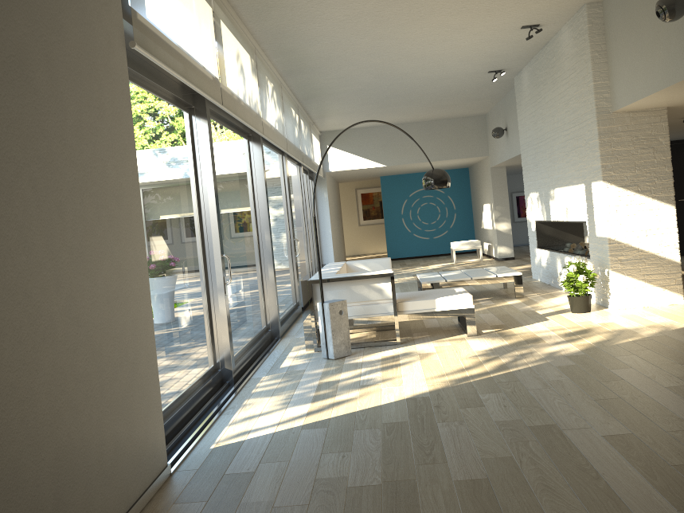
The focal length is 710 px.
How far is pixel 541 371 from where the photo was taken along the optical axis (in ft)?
15.7

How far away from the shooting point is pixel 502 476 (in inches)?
119

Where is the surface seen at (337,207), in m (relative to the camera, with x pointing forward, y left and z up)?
(17.71, 0.12, 1.23)

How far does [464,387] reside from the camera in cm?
457

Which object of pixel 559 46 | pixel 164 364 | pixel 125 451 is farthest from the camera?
pixel 559 46

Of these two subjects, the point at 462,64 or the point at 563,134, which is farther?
the point at 462,64

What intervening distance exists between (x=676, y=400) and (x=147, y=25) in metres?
3.45

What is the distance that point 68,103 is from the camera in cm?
266

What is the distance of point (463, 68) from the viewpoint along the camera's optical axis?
948 cm

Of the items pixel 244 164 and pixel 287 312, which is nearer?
pixel 244 164

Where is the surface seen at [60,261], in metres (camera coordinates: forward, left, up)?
(2.50, 0.99, -0.02)

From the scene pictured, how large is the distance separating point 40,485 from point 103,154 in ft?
4.45

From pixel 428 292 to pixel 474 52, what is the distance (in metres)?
3.44

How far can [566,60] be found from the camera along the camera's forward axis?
7.72 m

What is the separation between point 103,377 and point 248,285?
3720 mm

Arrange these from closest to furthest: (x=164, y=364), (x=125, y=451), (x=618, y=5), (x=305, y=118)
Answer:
(x=125, y=451)
(x=164, y=364)
(x=618, y=5)
(x=305, y=118)

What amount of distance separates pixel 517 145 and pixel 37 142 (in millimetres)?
10170

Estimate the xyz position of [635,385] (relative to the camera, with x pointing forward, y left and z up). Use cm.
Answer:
(420, -174, -77)

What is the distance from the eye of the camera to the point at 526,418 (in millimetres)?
3781

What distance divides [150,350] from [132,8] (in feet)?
5.44

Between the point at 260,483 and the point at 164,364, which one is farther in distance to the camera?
the point at 164,364

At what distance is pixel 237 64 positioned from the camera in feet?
20.0

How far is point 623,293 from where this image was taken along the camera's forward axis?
7.01 m
